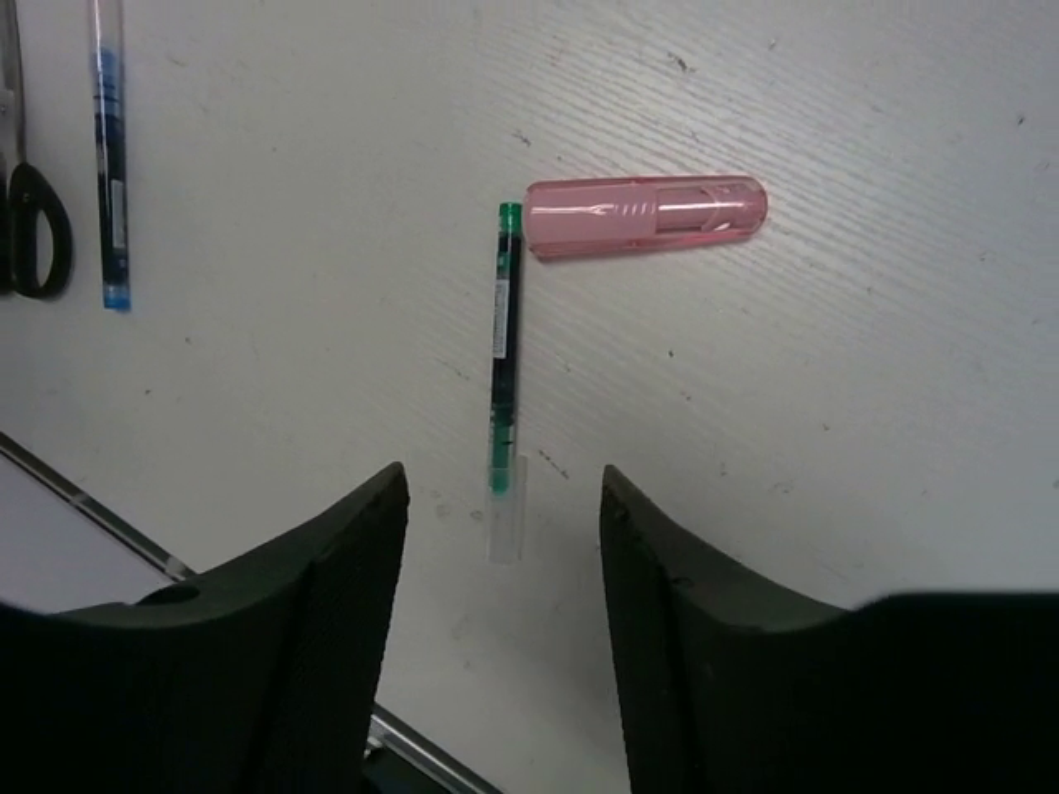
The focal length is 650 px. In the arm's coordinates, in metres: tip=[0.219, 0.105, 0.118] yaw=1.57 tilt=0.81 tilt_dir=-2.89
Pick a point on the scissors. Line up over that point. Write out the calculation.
Scissors: at (27, 197)
Going straight down, the gripper lands at: (585, 419)
Gap right in the picture: about -0.268 m
Gap up in the picture: about 0.096 m
Picture right, in the arm's axes = (cos(yaw), sin(yaw)) = (cos(1.57), sin(1.57)) = (0.001, 1.000)
Picture up, in the arm's axes = (-sin(yaw), cos(yaw)) = (-1.000, 0.001)
Move = gap right * picture right + gap up * picture up = -0.268 * (0.001, 1.000) + 0.096 * (-1.000, 0.001) = (-0.096, -0.268) m
New position = tip + move = (0.219, 0.105) + (-0.096, -0.268) = (0.123, -0.163) m
Distance to move = sqrt((-0.096)^2 + (-0.268)^2) = 0.285 m
Lined up before the move (within 0.02 m)? 0.285 >= 0.02, so no
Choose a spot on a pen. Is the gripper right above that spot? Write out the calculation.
Pen: at (505, 463)
Going straight down, the gripper lands at: (585, 419)
Gap right in the picture: about -0.031 m
Gap up in the picture: about -0.019 m
Picture right, in the arm's axes = (cos(yaw), sin(yaw)) = (cos(1.57), sin(1.57)) = (0.001, 1.000)
Picture up, in the arm's axes = (-sin(yaw), cos(yaw)) = (-1.000, 0.001)
Move = gap right * picture right + gap up * picture up = -0.031 * (0.001, 1.000) + (-0.019) * (-1.000, 0.001) = (0.019, -0.031) m
New position = tip + move = (0.219, 0.105) + (0.019, -0.031) = (0.238, 0.074) m
Distance to move = sqrt(0.019^2 + (-0.031)^2) = 0.036 m
Lined up (within 0.02 m)? 0.036 >= 0.02, so no
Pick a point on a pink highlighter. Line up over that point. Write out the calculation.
Pink highlighter: at (637, 214)
Going straight down, the gripper lands at: (585, 419)
Gap right in the picture: about 0.020 m
Gap up in the picture: about 0.076 m
Picture right, in the arm's axes = (cos(yaw), sin(yaw)) = (cos(1.57), sin(1.57)) = (0.001, 1.000)
Picture up, in the arm's axes = (-sin(yaw), cos(yaw)) = (-1.000, 0.001)
Move = gap right * picture right + gap up * picture up = 0.020 * (0.001, 1.000) + 0.076 * (-1.000, 0.001) = (-0.076, 0.020) m
New position = tip + move = (0.219, 0.105) + (-0.076, 0.020) = (0.143, 0.125) m
Distance to move = sqrt((-0.076)^2 + 0.020^2) = 0.079 m
Lined up before the move (within 0.02 m)? 0.079 >= 0.02, so no
